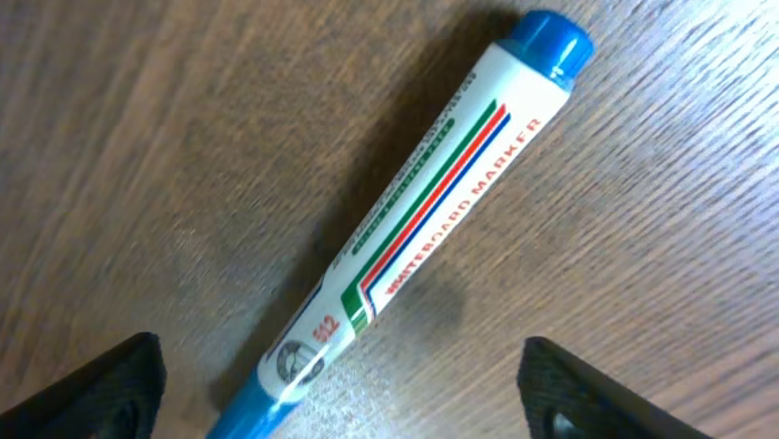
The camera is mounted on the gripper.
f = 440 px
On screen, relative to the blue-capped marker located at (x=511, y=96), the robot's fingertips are lower.
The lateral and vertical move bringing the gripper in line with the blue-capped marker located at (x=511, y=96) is 0.028 m to the right and 0.056 m up.
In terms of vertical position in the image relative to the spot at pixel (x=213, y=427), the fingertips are further up.
